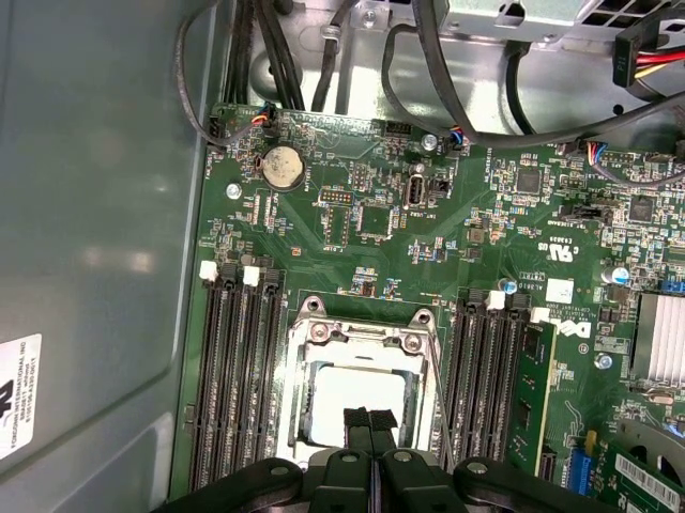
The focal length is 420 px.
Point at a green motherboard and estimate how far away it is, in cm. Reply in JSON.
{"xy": [393, 227], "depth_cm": 21.3}
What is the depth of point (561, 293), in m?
0.21
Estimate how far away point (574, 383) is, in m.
0.21
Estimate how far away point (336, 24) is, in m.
0.22
